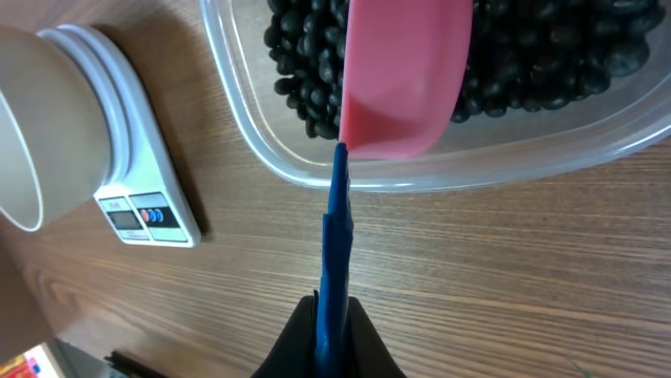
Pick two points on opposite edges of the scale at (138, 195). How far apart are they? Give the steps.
Actual span: about 21.3 cm
Edge pixels: (72, 25), (159, 245)
Span in pixels = sqrt((159 - 72)^2 + (245 - 25)^2) = 237 px
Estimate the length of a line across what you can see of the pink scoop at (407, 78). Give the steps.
Actual span: about 4.0 cm
Edge pixels: (345, 74), (460, 82)
Span in pixels = sqrt((460 - 345)^2 + (82 - 74)^2) = 115 px
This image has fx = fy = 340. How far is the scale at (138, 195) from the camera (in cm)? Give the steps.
Depth = focal length * actual span / span in pixels = 340 * 21.3 / 237 = 30.6 cm
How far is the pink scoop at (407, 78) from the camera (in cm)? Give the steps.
Depth = focal length * actual span / span in pixels = 340 * 4.0 / 115 = 11.8 cm
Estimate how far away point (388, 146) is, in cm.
12.3
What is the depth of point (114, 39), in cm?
30.0
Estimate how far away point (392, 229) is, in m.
0.218
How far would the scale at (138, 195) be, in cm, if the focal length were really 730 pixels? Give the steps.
Depth = focal length * actual span / span in pixels = 730 * 21.3 / 237 = 65.6 cm
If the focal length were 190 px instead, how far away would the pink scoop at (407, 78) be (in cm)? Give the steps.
Depth = focal length * actual span / span in pixels = 190 * 4.0 / 115 = 6.6 cm
